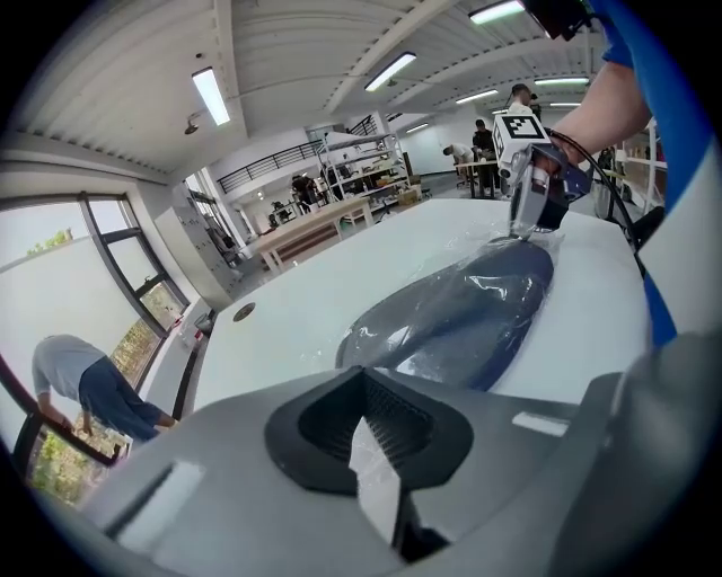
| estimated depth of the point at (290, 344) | 8.2 in. |
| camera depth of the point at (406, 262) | 11.1 in. |
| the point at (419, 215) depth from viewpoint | 18.4 in. |
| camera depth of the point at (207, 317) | 74.3 in. |
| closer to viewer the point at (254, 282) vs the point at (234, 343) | The point at (234, 343). |
